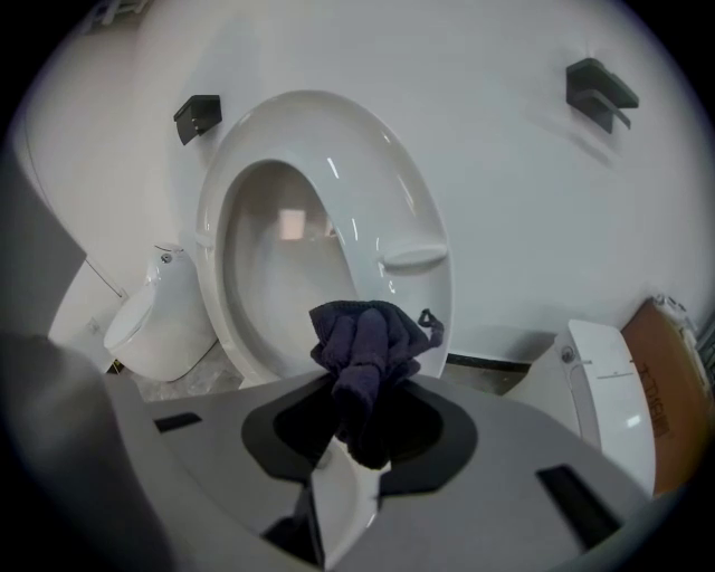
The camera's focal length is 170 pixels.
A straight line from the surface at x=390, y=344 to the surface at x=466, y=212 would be 41.8 cm long.
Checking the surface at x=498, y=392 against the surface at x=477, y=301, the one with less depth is the surface at x=477, y=301.
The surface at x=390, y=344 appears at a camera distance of 9.5 cm.
